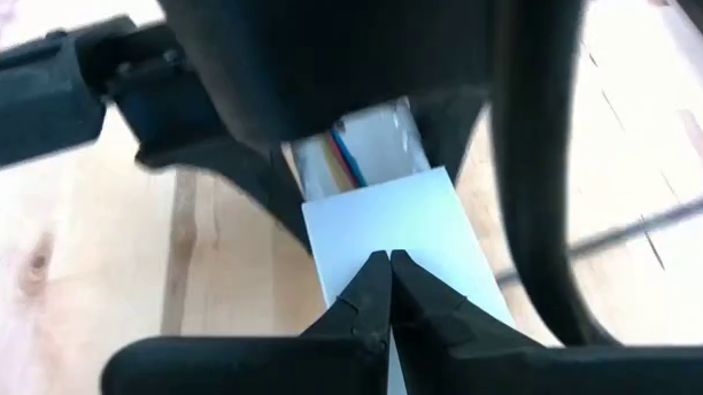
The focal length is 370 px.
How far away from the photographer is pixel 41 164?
16.1 cm

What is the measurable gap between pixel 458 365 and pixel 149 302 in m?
0.126

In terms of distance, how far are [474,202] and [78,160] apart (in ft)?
0.589

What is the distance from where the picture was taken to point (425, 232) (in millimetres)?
107

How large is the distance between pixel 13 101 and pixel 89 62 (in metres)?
0.017

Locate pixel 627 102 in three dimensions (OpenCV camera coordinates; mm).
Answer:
(157, -54, 211)

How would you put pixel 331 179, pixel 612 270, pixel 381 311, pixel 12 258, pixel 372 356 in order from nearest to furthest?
pixel 372 356, pixel 381 311, pixel 331 179, pixel 12 258, pixel 612 270

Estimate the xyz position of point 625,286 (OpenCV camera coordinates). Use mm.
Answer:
(121, 39, 163)

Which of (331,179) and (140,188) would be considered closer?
(331,179)

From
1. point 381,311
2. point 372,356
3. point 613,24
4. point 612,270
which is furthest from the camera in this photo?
point 613,24

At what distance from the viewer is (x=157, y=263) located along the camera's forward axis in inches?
5.77

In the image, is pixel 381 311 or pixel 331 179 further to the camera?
pixel 331 179

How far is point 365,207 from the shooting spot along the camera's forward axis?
4.36 inches

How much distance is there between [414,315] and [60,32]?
102 mm

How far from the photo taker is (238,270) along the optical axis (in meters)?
0.148

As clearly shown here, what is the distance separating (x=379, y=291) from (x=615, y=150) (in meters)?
0.183

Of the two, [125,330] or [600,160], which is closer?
[125,330]

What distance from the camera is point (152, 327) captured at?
0.444 feet

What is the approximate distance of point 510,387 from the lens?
41 mm

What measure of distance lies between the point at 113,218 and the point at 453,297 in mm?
143

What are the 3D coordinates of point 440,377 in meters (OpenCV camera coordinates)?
(0.015, 0.030, 0.062)

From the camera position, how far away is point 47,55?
8.4 cm

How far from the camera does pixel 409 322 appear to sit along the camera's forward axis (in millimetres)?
80
